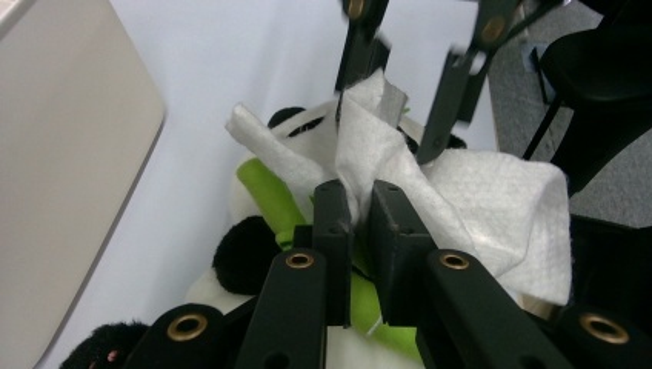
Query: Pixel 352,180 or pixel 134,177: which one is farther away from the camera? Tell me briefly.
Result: That's pixel 134,177.
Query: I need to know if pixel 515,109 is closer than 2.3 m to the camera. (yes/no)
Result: yes
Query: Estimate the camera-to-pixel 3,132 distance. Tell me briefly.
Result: 0.157 m, roughly.
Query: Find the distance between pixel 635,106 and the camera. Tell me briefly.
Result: Its depth is about 0.296 m.
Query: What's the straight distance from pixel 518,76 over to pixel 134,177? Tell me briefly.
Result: 1.448 m
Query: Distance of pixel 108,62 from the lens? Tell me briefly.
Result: 0.218 m, roughly.
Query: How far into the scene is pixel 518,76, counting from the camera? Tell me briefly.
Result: Approximately 1.307 m.
